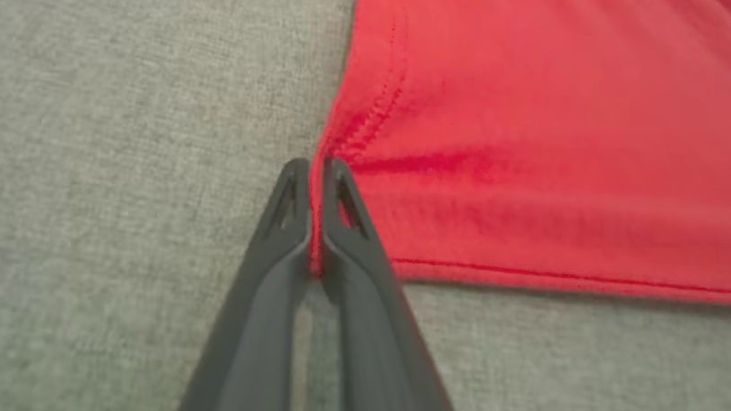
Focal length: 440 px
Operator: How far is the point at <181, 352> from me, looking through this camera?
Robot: 8.3 cm
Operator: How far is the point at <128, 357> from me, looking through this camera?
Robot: 7.9 cm
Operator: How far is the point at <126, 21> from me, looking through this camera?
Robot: 11.4 cm
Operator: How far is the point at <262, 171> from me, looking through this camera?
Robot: 10.6 cm
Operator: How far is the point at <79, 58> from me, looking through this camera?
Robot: 10.3 cm
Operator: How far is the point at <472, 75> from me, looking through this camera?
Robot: 14.7 cm
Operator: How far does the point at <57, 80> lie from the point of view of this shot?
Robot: 9.8 cm
